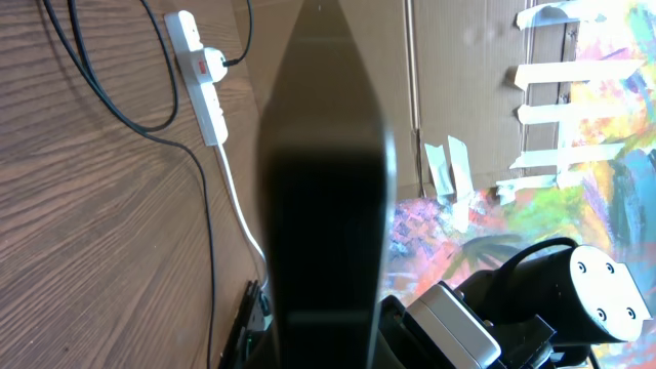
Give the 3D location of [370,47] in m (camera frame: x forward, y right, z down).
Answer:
(0.868, 0.109, -0.359)

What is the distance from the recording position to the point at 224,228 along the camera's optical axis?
58.8cm

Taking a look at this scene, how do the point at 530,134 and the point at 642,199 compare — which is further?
the point at 642,199

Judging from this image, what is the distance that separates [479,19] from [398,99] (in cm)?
27.8

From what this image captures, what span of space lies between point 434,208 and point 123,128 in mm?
919

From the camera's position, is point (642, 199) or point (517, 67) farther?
point (642, 199)

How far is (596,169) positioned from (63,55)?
128.9 centimetres

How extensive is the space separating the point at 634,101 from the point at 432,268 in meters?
0.77

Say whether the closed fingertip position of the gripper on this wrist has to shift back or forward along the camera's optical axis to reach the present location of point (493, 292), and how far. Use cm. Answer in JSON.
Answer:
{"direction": "forward", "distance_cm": 15.1}

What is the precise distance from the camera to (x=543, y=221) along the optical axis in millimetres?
1097

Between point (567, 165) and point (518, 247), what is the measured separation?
312 mm

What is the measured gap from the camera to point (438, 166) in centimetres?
100.9

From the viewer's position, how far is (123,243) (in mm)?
333

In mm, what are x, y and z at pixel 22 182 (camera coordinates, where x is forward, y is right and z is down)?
(239, -223, -2)

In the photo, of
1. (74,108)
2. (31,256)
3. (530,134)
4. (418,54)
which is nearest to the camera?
(31,256)

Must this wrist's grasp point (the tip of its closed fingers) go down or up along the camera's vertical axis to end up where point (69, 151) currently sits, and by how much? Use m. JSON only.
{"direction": "up", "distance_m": 0.063}

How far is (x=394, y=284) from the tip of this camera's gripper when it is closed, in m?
1.16

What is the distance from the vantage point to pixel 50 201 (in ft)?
0.85

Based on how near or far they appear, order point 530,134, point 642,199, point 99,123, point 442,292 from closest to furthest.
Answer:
1. point 442,292
2. point 99,123
3. point 530,134
4. point 642,199

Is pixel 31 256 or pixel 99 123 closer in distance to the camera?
pixel 31 256

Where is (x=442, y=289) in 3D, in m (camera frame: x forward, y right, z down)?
(0.169, 0.058, 0.053)

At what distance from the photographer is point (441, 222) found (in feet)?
3.59

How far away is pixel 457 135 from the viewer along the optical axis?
96.9cm

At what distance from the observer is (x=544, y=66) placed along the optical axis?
2.911ft

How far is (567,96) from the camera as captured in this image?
0.92m

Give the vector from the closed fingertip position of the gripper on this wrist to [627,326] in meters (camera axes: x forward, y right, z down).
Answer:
(0.100, 0.178, 0.050)

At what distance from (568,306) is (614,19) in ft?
3.31
